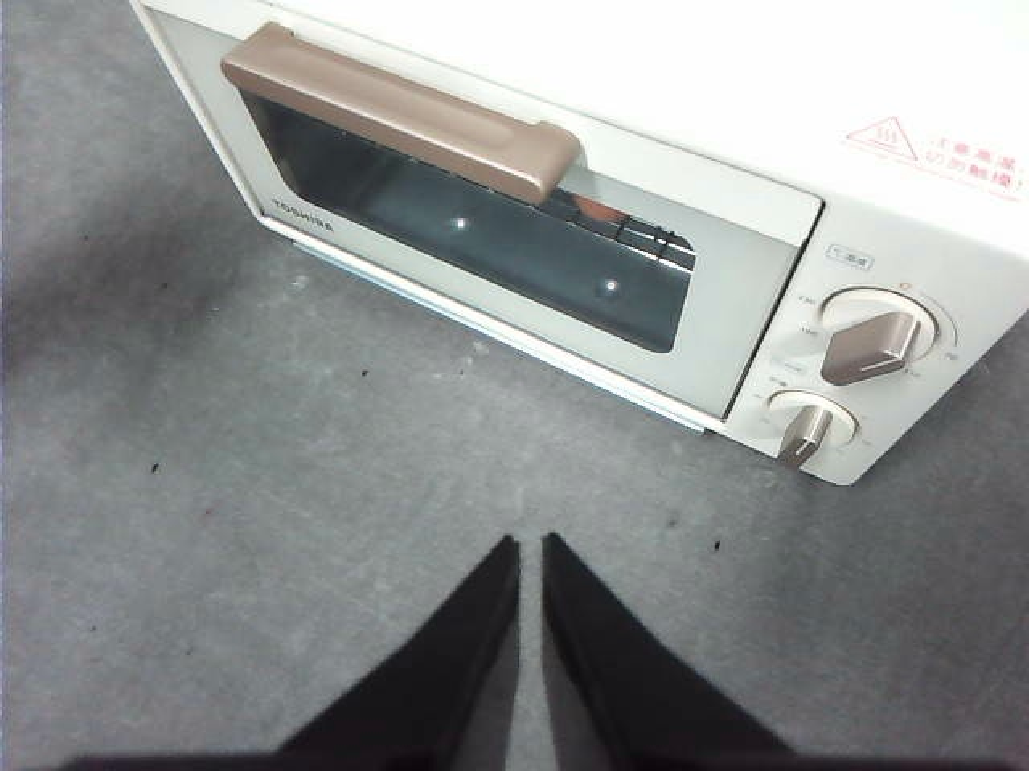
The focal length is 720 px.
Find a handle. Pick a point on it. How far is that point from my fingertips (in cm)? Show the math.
Where the fingertips would meet: pixel (533, 557), depth ≈ 12.3 cm
Handle: pixel (520, 159), depth ≈ 23.8 cm
Ahead = object depth - fingertip depth = 23.8 - 12.3 = 11.5 cm
Right of the fingertips ≈ -0.3 cm
Down from the fingertips ≈ -10.3 cm
Distance = √(ahead² + right² + down²) = √(11.5² + (-0.3)² + (-10.3)²) = 15.4 cm
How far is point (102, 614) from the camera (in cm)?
36.4
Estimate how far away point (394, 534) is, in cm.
37.6
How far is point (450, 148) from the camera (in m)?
0.244
